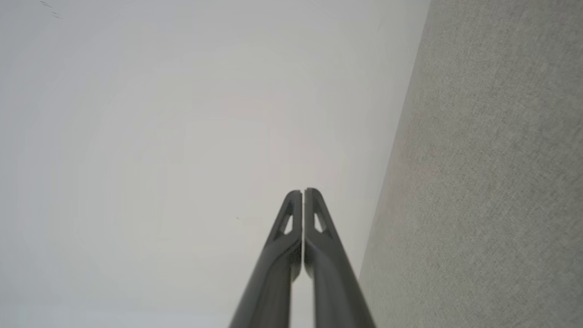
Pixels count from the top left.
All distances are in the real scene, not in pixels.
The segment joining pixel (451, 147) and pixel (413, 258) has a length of 15 cm.
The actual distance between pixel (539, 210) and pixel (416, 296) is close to 21 cm.
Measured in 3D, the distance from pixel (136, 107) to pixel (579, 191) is 62 cm.
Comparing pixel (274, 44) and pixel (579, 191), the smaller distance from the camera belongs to pixel (579, 191).
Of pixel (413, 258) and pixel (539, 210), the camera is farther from pixel (413, 258).
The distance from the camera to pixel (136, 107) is 53 cm.
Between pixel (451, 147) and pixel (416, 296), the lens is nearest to pixel (451, 147).
